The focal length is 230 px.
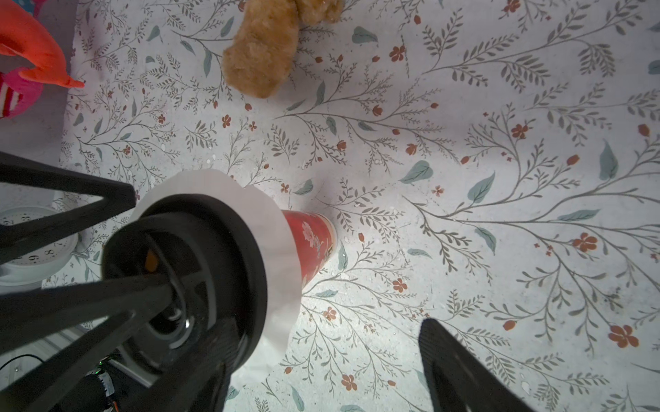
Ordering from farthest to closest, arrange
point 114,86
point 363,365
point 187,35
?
point 114,86 > point 187,35 > point 363,365

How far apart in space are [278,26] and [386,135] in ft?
0.51

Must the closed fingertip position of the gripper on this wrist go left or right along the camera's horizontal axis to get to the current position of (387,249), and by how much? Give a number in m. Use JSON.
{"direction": "right", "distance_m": 0.067}

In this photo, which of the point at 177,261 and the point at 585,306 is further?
the point at 585,306

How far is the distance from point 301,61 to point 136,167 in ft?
1.06

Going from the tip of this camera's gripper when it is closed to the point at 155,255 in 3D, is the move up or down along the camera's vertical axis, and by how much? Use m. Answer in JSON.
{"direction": "up", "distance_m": 0.027}

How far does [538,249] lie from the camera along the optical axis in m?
0.21

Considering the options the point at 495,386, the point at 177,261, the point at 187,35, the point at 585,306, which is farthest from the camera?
the point at 187,35

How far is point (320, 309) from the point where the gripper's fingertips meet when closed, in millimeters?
200

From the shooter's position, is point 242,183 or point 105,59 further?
point 105,59

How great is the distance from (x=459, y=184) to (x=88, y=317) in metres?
0.28

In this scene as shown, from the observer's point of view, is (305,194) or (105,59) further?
(105,59)

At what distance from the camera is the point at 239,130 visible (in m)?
0.32

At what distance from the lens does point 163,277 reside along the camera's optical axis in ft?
0.34

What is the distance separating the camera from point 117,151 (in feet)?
1.33

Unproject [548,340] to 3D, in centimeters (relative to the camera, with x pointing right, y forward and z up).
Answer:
(20.3, 21.2, -11.9)

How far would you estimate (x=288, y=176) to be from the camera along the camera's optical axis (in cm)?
29.9

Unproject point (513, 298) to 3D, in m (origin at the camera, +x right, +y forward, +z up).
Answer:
(0.178, 0.221, -0.087)

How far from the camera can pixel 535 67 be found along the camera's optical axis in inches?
8.59

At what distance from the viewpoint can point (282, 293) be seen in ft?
0.39

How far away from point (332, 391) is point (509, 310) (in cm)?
21.1

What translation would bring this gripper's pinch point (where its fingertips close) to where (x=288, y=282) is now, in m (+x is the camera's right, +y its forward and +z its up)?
(-0.021, 0.025, 0.011)

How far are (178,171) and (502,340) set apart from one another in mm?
456

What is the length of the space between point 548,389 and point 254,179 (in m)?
0.37

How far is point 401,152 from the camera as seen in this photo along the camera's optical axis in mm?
255

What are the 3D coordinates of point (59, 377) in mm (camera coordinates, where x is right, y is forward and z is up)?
(-95, 82, -58)

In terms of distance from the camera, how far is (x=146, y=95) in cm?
38.3
